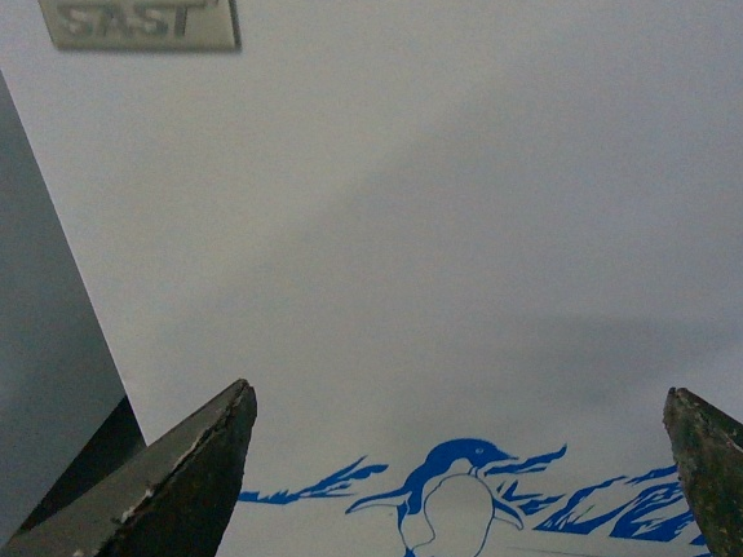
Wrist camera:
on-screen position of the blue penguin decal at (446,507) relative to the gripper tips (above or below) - below
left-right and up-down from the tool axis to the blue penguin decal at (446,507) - 1.0 cm to the right, then 17.5 cm down
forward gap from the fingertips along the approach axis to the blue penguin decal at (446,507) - 11.0 cm
